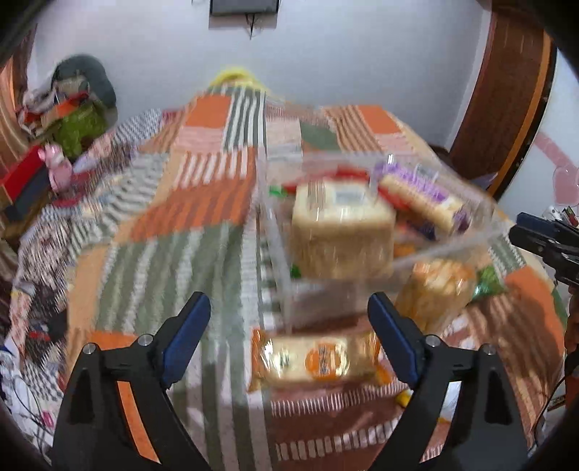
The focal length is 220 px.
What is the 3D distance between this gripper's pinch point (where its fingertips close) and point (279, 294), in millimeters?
73

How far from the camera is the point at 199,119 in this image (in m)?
0.51

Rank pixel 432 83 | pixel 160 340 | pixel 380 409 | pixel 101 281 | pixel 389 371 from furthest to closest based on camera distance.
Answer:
1. pixel 432 83
2. pixel 101 281
3. pixel 389 371
4. pixel 380 409
5. pixel 160 340

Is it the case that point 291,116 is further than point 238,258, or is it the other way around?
point 291,116

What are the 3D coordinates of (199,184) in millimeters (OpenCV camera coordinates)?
(-167, -93, 380)

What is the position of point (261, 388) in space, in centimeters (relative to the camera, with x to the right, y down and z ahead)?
(-2.2, 11.8, 14.1)

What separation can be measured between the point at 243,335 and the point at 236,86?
75.5 cm

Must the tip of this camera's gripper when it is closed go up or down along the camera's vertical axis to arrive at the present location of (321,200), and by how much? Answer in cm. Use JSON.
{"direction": "up", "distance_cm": 5.5}

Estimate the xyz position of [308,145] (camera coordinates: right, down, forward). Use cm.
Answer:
(4.1, -19.6, 46.3)

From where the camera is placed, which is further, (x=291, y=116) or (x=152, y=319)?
(x=291, y=116)

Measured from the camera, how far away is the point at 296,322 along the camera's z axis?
0.16 metres

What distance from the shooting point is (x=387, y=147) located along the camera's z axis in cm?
52.9

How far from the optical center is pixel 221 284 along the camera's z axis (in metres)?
0.20

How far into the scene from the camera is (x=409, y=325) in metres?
0.08

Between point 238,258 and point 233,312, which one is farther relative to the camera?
point 238,258

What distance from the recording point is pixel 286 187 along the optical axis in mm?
236

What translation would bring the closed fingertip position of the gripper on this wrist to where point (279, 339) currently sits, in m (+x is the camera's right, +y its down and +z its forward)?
(-0.007, 0.042, 0.019)

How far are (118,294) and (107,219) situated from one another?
0.18 m

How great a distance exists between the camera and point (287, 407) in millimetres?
130

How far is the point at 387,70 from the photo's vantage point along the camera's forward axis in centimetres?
122.3

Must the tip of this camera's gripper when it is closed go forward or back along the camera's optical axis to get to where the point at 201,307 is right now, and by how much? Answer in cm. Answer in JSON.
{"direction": "back", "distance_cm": 3.4}

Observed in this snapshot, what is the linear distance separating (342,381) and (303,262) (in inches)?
4.10

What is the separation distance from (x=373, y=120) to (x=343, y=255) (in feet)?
2.15

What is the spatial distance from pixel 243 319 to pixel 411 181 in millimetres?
205

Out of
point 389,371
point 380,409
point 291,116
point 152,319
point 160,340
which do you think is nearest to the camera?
point 160,340

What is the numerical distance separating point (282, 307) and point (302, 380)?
0.243ft

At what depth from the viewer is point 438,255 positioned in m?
0.13
